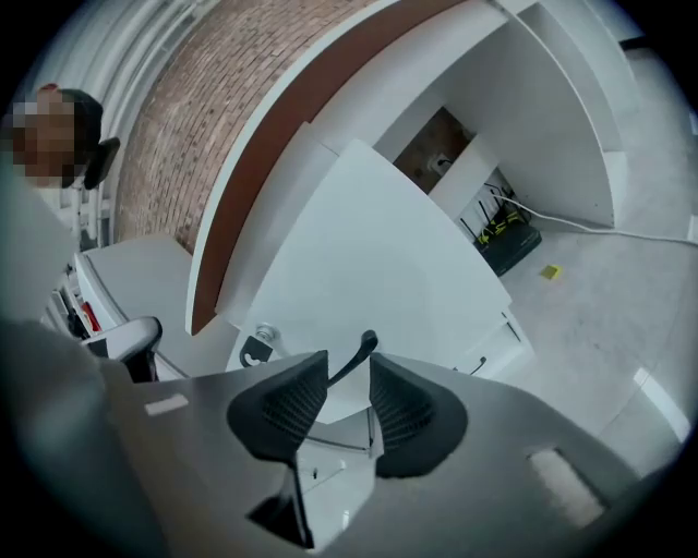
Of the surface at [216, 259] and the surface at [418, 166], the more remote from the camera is the surface at [418, 166].
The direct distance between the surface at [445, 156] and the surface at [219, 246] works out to 0.886 m.
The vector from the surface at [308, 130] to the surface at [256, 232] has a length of 0.136 m.
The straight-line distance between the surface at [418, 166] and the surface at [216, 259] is 0.802 m.
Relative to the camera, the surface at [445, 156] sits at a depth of 0.596 m.
